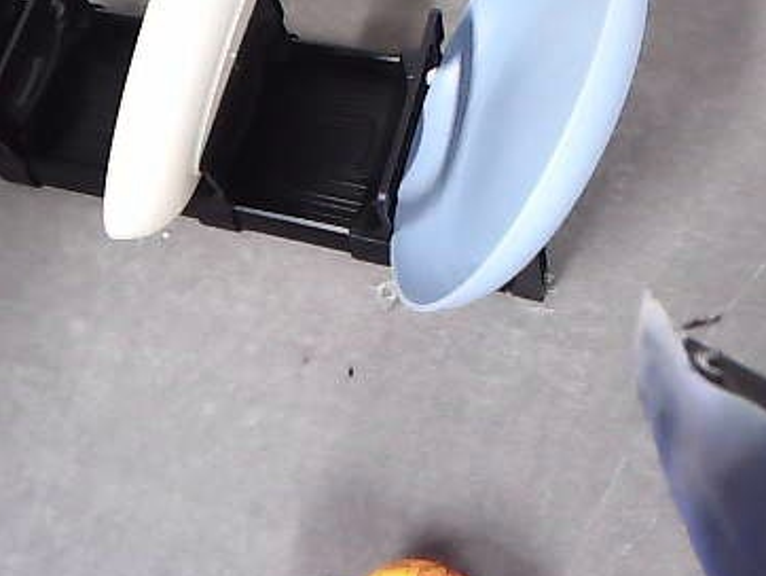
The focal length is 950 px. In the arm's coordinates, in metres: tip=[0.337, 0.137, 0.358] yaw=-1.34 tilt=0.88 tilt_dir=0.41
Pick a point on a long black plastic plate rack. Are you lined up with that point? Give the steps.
Long black plastic plate rack: pixel (312, 134)
Spot straight below the gripper: (467, 569)
Gap right in the picture ≈ -0.069 m
Gap up in the picture ≈ 0.220 m
Picture right, in the arm's axes = (cos(yaw), sin(yaw)) = (cos(-1.34), sin(-1.34)) = (0.229, -0.973)
Picture up, in the arm's axes = (-sin(yaw), cos(yaw)) = (0.973, 0.229)
Move = gap right × picture right + gap up × picture up = -0.069 × (0.229, -0.973) + 0.220 × (0.973, 0.229) = (0.198, 0.118) m
Target = tip + move = (0.337, 0.137) + (0.198, 0.118) = (0.535, 0.255) m
Length of the move = √(0.198² + 0.118²) = 0.230 m
Lined up (within 0.02 m)? 0.230 ≥ 0.02, so no
